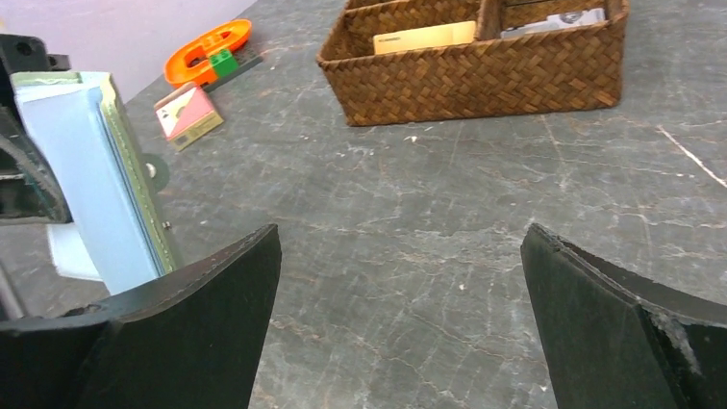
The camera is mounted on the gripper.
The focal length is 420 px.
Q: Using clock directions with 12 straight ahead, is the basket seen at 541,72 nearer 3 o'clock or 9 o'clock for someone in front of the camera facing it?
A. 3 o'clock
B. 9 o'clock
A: B
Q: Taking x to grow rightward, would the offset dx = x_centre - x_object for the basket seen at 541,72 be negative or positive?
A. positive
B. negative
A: B
